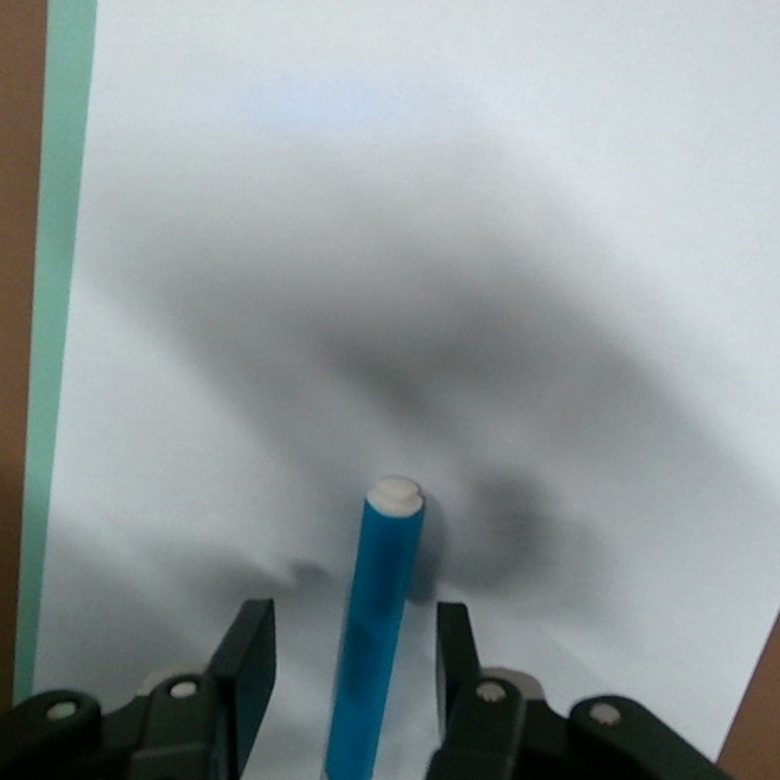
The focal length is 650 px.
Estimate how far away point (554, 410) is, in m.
0.172
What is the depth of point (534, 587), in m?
0.185
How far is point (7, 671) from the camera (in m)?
0.212
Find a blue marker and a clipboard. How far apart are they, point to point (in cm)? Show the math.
Blue marker: at (376, 644), depth ≈ 18.0 cm
Clipboard: at (566, 302), depth ≈ 16.4 cm
Difference across the image ≈ 10.5 cm
Depth difference = 18.0 - 16.4 = 1.6 cm
Straight-line distance = sqrt(difference across the image^2 + depth difference^2) = sqrt(10.5^2 + 1.6^2) = 10.6 cm
